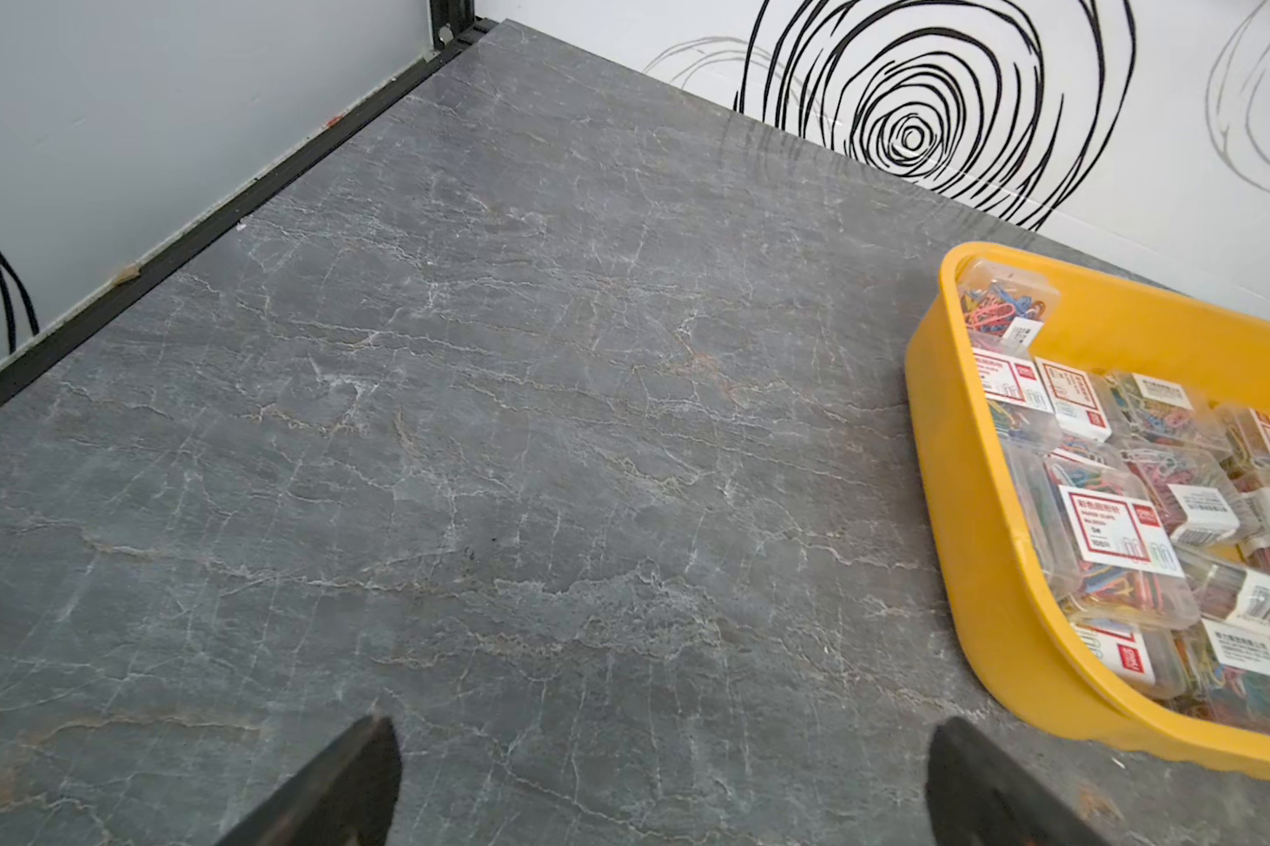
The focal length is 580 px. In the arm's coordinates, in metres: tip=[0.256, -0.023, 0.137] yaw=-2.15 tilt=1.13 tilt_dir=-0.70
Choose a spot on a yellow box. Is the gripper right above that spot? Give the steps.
Yellow box: at (1152, 321)
Spot straight below the gripper: (569, 811)
Offset right in the picture ≈ 0.331 m
Offset up in the picture ≈ 0.238 m
Picture right, in the arm's axes = (cos(yaw), sin(yaw)) = (cos(-2.15), sin(-2.15)) = (-0.547, -0.837)
Picture up, in the arm's axes = (-sin(yaw), cos(yaw)) = (0.837, -0.547)
Move = offset right · picture right + offset up · picture up = 0.331 · (-0.547, -0.837) + 0.238 · (0.837, -0.547) = (0.018, -0.407) m
Target = tip + move = (0.256, -0.023) + (0.018, -0.407) = (0.274, -0.430) m
Distance to move = √(0.018² + (-0.407)²) = 0.407 m
Lined up (within 0.02 m)? 0.407 ≥ 0.02, so no
